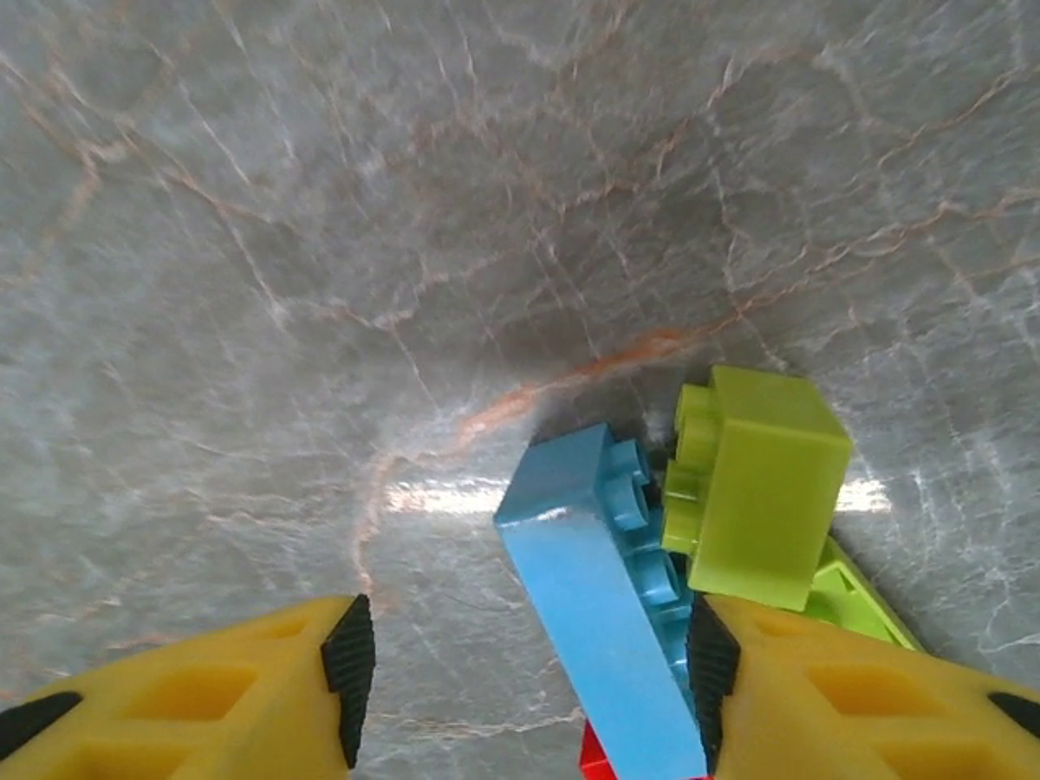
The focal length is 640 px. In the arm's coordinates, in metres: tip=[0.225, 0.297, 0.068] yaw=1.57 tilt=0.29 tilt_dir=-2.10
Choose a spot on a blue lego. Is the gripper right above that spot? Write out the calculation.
Blue lego: pixel (579, 528)
Spot straight below the gripper: (555, 555)
Offset right in the picture ~ 0.004 m
Offset up in the picture ~ 0.005 m
Picture right, in the arm's axes = (cos(yaw), sin(yaw)) = (cos(1.57), sin(1.57)) = (0.001, 1.000)
Picture up, in the arm's axes = (-sin(yaw), cos(yaw)) = (-1.000, 0.001)
Move = offset right * picture right + offset up * picture up = 0.004 * (0.001, 1.000) + 0.005 * (-1.000, 0.001) = (-0.005, 0.004) m
Target = tip + move = (0.225, 0.297) + (-0.005, 0.004) = (0.220, 0.301) m
Length of the move = sqrt((-0.005)**2 + 0.004**2) = 0.006 m
Lined up (within 0.02 m)? 0.006 < 0.02, so yes
